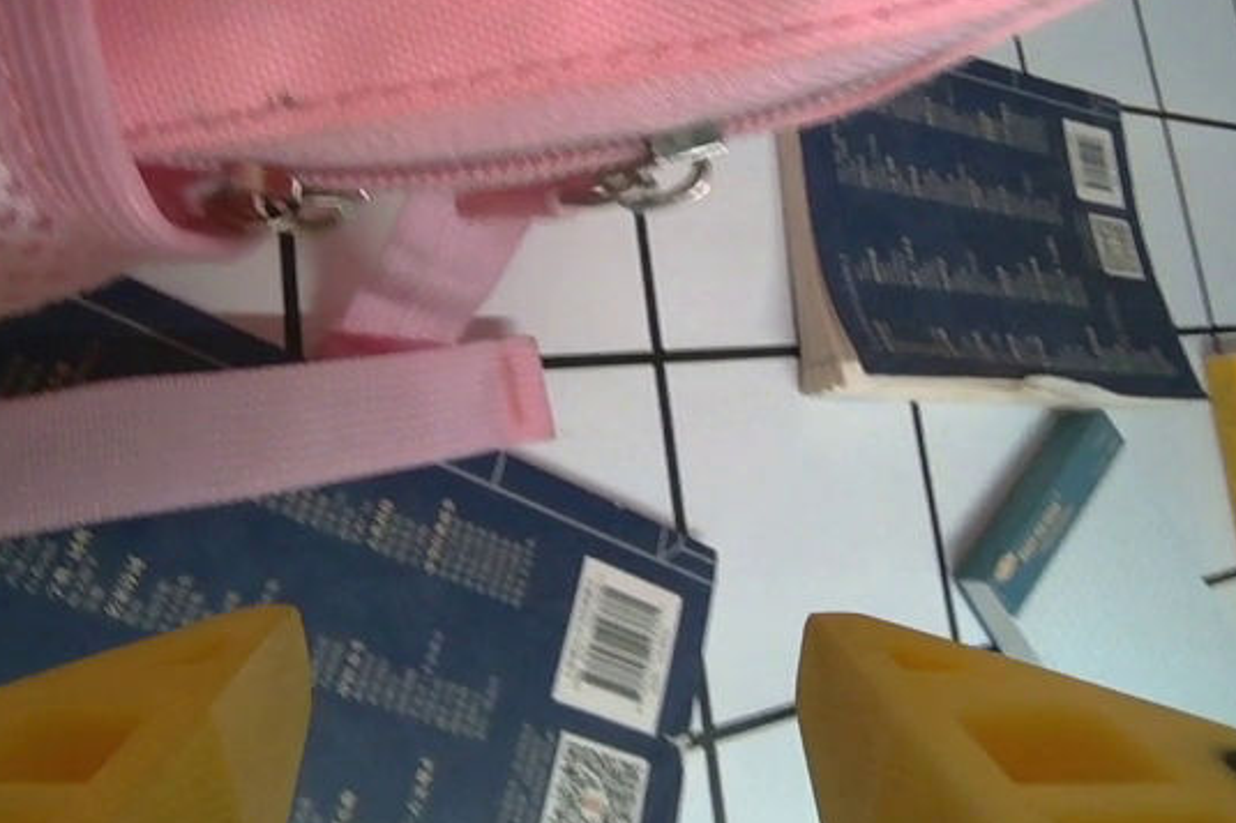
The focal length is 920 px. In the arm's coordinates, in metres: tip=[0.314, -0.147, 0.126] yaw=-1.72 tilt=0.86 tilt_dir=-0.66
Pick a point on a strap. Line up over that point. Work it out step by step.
Strap: pixel (153, 446)
Spot straight below the gripper: (290, 611)
Error right in the picture ≈ -0.030 m
Error up in the picture ≈ 0.031 m
Picture right, in the arm's axes = (cos(yaw), sin(yaw)) = (cos(-1.72), sin(-1.72)) = (-0.149, -0.989)
Picture up, in the arm's axes = (-sin(yaw), cos(yaw)) = (0.989, -0.149)
Move = error right * picture right + error up * picture up = -0.030 * (-0.149, -0.989) + 0.031 * (0.989, -0.149) = (0.035, 0.025) m
Target = tip + move = (0.314, -0.147) + (0.035, 0.025) = (0.349, -0.122) m
Distance to move = sqrt(0.035^2 + 0.025^2) = 0.043 m
Lined up to begin with (within 0.02 m)? 0.043 >= 0.02, so no
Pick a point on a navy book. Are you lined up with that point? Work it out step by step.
Navy book: pixel (430, 607)
Spot straight below the gripper: (290, 611)
Error right in the picture ≈ 0.029 m
Error up in the picture ≈ 0.000 m
Picture right, in the arm's axes = (cos(yaw), sin(yaw)) = (cos(-1.72), sin(-1.72)) = (-0.149, -0.989)
Picture up, in the arm's axes = (-sin(yaw), cos(yaw)) = (0.989, -0.149)
Move = error right * picture right + error up * picture up = 0.029 * (-0.149, -0.989) + 0.000 * (0.989, -0.149) = (-0.004, -0.029) m
Target = tip + move = (0.314, -0.147) + (-0.004, -0.029) = (0.310, -0.176) m
Distance to move = sqrt((-0.004)^2 + (-0.029)^2) = 0.029 m
Lined up (within 0.02 m)? 0.029 >= 0.02, so no
